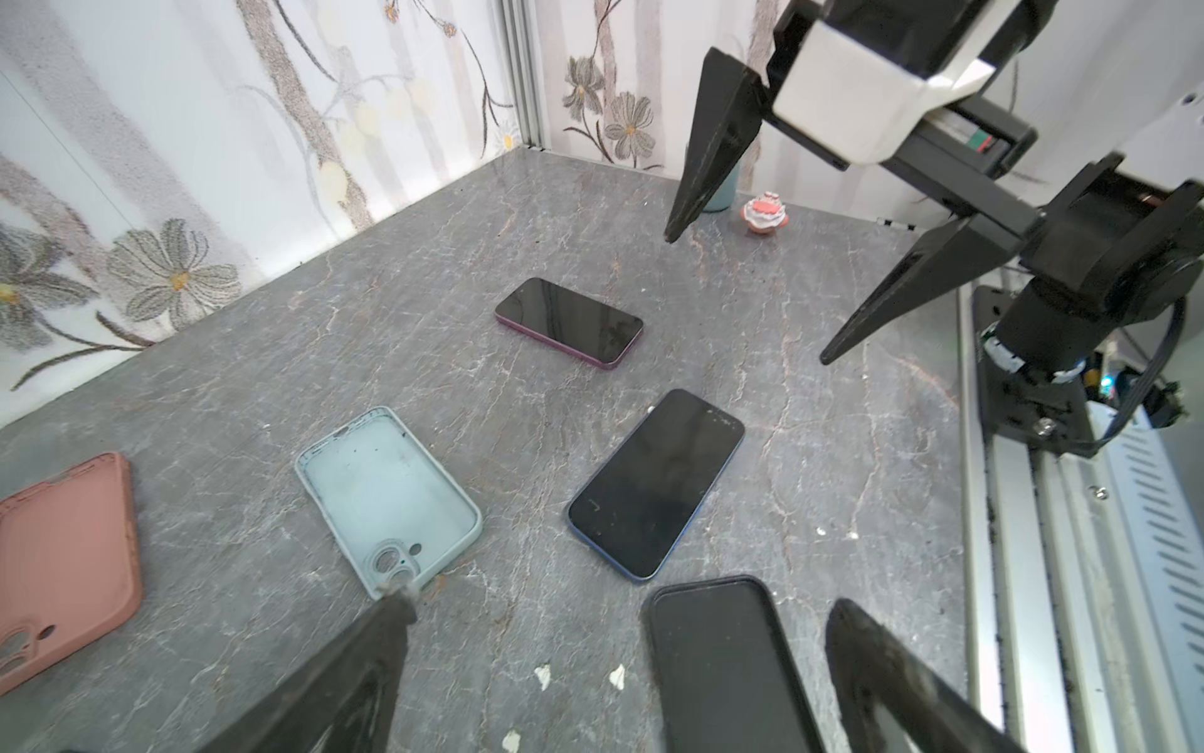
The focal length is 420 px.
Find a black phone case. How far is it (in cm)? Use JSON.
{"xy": [767, 723], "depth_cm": 21.6}
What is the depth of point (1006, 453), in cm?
31.9
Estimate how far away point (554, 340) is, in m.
0.406
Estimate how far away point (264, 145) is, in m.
0.490
